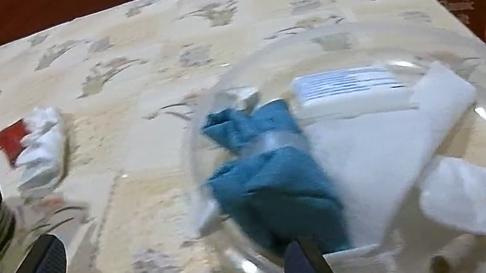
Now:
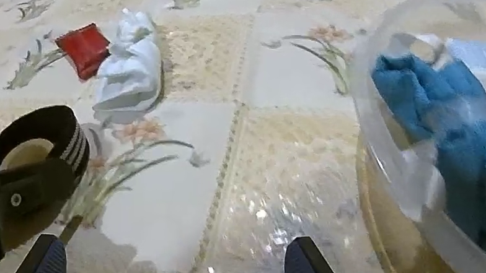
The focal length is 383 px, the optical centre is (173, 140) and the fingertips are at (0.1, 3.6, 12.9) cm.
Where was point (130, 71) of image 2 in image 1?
[38, 158]
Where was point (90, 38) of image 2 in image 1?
[18, 133]
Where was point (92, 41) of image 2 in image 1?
[19, 135]
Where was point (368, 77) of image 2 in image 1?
[196, 134]
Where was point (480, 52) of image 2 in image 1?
[320, 82]
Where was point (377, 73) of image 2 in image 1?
[205, 129]
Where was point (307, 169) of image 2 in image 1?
[162, 214]
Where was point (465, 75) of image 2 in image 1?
[272, 114]
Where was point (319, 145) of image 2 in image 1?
[174, 194]
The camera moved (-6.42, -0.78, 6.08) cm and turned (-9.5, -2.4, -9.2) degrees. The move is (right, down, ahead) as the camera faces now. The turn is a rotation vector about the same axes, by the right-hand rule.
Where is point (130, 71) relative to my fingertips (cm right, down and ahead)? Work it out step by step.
Match in image 1: (38, 158)
Lens distortion: too large to triangulate
Estimated depth ≈ 22.2 cm
Right of the camera = (x - centre x) * depth / focal length = (130 - 173) * 22.2 / 383 = -2.5 cm
Down from the camera = (y - centre y) * depth / focal length = (71 - 140) * 22.2 / 383 = -4.0 cm
From the fingertips = (right, down, depth) - fingertips = (-2.5, -4.0, 22.2) - (0.1, 3.6, 12.9) = (-2.6, -7.6, 9.3) cm
Would the fingertips close on that exact spot? no
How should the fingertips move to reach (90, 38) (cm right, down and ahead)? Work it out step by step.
Match in image 1: (18, 133)
Lens distortion: too large to triangulate
Estimated depth ≈ 29.1 cm
Right of the camera ≈ -6.6 cm
Down from the camera ≈ -8.1 cm
From the fingertips = (right, down, depth) - fingertips = (-6.6, -8.1, 29.1) - (0.1, 3.6, 12.9) = (-6.7, -11.7, 16.2) cm
Would the fingertips close on that exact spot? no
